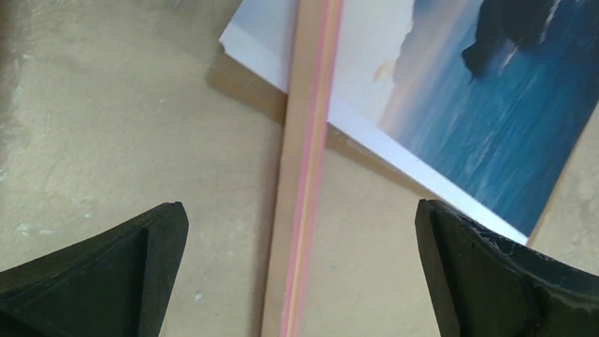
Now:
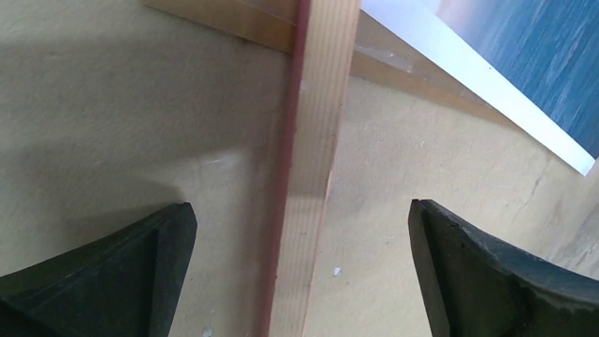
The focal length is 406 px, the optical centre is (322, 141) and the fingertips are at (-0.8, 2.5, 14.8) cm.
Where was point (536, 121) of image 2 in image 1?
[461, 198]
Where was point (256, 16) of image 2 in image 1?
[262, 100]
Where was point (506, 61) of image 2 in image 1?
[431, 156]
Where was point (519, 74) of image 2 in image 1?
[442, 165]
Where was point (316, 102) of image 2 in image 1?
[302, 156]
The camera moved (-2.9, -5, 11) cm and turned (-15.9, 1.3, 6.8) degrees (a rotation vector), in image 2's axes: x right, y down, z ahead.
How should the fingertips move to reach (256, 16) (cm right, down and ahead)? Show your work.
Same point in image 1: (262, 100)
Lens distortion: small, but the point shifts too little to triangulate reliably
Depth by eye ≈ 13.9 cm
Right of the camera = (x − centre x) × depth ÷ focal length = (256 − 322) × 13.9 ÷ 406 = -2.3 cm
Down from the camera = (y − centre y) × depth ÷ focal length = (16 − 141) × 13.9 ÷ 406 = -4.3 cm
From the fingertips = (right, down, depth) − fingertips = (-2.3, -4.3, 13.9) − (-0.8, 2.5, 14.8) = (-1.5, -6.8, -0.9) cm
Is that point where the fingertips would close? no
